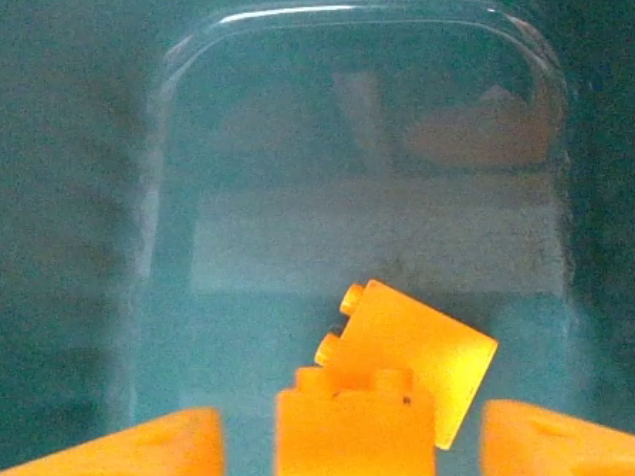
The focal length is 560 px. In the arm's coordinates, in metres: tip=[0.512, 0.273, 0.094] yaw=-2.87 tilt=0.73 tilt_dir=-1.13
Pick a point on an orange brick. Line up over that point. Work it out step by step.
Orange brick: at (353, 436)
Where the gripper would land: (366, 422)
Offset right in the image ≈ -0.003 m
Offset up in the image ≈ -0.003 m
Image right, in the arm's axes = (cos(yaw), sin(yaw)) = (cos(-2.87), sin(-2.87)) = (-0.963, -0.268)
Image up, in the arm's axes = (-sin(yaw), cos(yaw)) = (0.268, -0.963)
Move = offset right · image right + offset up · image up = -0.003 · (-0.963, -0.268) + (-0.003) · (0.268, -0.963) = (0.002, 0.004) m
Target = tip + move = (0.512, 0.273) + (0.002, 0.004) = (0.514, 0.277) m
Distance to move = √(0.002² + 0.004²) = 0.004 m
Already lined up (within 0.02 m)? 0.004 < 0.02, so yes
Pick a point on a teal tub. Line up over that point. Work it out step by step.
Teal tub: at (27, 238)
Where the gripper would land: (366, 422)
Offset right in the image ≈ -0.087 m
Offset up in the image ≈ 0.044 m
Image right, in the arm's axes = (cos(yaw), sin(yaw)) = (cos(-2.87), sin(-2.87)) = (-0.963, -0.268)
Image up, in the arm's axes = (-sin(yaw), cos(yaw)) = (0.268, -0.963)
Move = offset right · image right + offset up · image up = -0.087 · (-0.963, -0.268) + 0.044 · (0.268, -0.963) = (0.096, -0.019) m
Target = tip + move = (0.512, 0.273) + (0.096, -0.019) = (0.608, 0.254) m
Distance to move = √(0.096² + (-0.019)²) = 0.098 m
Already lined up (within 0.02 m)? 0.098 ≥ 0.02, so no
